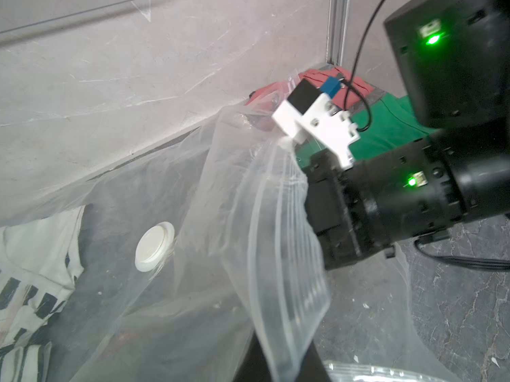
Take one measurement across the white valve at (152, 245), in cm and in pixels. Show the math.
Real size ≈ 4.9 cm
Edge pixels: (141, 236), (166, 257)
Size in pixels = sqrt((166 - 141)^2 + (257 - 236)^2) = 33 px
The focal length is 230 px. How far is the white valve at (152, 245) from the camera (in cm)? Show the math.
Depth = focal length * real size / size in pixels = 230 * 4.9 / 33 = 34.2 cm
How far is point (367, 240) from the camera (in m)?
0.14
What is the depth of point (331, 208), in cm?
14.0
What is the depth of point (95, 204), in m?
0.39
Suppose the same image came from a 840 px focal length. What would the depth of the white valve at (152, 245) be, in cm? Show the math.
Depth = focal length * real size / size in pixels = 840 * 4.9 / 33 = 124.7 cm
